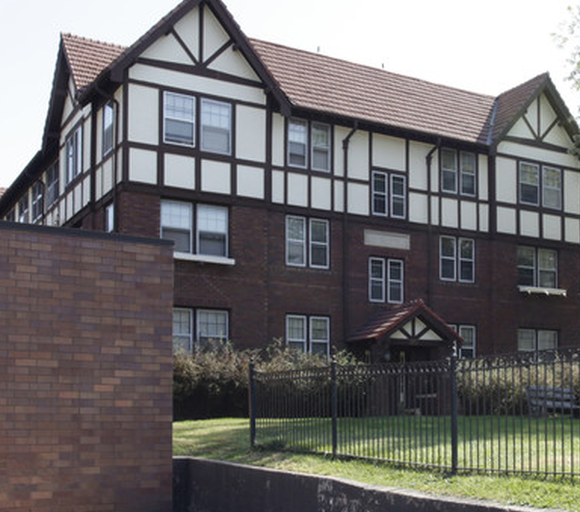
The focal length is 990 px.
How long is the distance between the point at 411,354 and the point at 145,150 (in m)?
9.83

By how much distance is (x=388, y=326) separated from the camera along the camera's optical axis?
26.7 m

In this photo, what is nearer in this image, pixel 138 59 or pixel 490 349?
pixel 138 59

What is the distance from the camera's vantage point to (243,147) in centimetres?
2662

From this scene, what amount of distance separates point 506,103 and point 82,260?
78.0 ft

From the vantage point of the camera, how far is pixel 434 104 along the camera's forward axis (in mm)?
32110

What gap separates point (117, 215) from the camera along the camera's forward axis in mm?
24533

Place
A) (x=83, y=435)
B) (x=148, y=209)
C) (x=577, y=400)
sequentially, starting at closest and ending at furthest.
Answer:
1. (x=577, y=400)
2. (x=83, y=435)
3. (x=148, y=209)

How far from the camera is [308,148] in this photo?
92.1ft

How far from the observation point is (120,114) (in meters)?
24.7

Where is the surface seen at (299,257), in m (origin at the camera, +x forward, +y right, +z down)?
(27.55, 0.28, 0.04)

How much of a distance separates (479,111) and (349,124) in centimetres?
673

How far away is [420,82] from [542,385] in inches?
975

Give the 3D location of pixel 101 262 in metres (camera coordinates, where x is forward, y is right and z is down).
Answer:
(13.10, -2.47, 0.08)

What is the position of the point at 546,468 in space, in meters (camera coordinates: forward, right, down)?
(9.24, 2.41, 2.00)

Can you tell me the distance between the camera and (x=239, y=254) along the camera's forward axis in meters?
26.1

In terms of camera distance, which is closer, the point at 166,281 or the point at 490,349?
the point at 166,281

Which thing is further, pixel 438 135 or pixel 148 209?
pixel 438 135

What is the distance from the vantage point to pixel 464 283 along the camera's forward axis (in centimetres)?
3074

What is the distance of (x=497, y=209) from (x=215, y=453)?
19.6 meters

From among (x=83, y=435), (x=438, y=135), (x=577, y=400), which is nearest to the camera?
(x=577, y=400)

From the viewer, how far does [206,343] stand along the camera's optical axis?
2505 cm

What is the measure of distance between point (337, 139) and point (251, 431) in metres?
15.8
